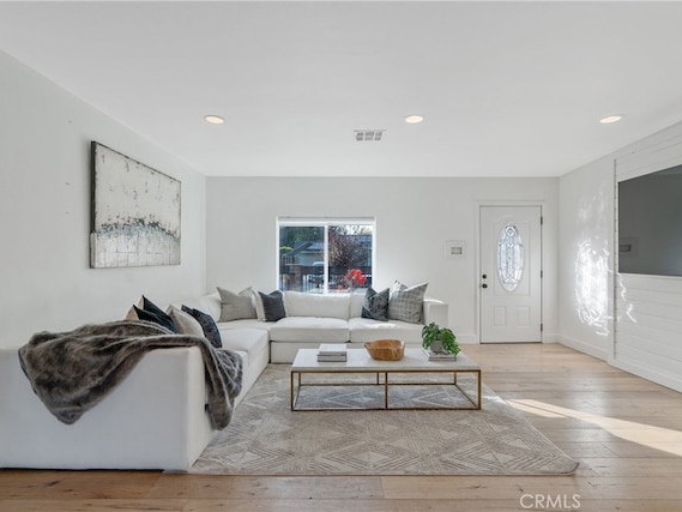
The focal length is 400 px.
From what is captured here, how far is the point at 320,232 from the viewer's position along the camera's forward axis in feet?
18.8

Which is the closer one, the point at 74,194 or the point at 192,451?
the point at 192,451

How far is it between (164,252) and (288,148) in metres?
1.70

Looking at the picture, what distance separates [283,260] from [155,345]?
139 inches

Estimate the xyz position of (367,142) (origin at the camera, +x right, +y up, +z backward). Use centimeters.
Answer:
(26, 113, -397)

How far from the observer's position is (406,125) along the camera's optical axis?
3480 millimetres

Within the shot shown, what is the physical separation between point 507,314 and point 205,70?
4.90 m

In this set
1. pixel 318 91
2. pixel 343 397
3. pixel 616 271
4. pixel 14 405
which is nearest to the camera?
pixel 14 405

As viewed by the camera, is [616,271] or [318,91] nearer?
[318,91]

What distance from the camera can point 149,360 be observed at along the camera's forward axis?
2.18 metres

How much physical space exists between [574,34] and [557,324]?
454cm

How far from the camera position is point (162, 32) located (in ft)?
6.81

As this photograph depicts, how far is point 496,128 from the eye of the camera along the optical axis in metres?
3.59

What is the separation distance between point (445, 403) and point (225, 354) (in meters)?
1.76

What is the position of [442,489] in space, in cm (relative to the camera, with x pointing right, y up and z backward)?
(52, -119, -203)

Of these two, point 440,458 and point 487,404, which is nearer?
point 440,458

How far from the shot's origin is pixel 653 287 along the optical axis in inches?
149

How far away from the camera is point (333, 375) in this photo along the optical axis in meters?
3.92

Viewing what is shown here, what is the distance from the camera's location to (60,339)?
2.18m

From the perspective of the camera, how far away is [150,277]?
12.9ft

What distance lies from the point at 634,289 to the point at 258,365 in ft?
12.6

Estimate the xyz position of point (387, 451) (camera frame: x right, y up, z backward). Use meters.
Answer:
(0.28, -1.18, -2.41)

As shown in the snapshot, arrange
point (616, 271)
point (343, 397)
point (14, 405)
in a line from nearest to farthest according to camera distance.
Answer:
1. point (14, 405)
2. point (343, 397)
3. point (616, 271)
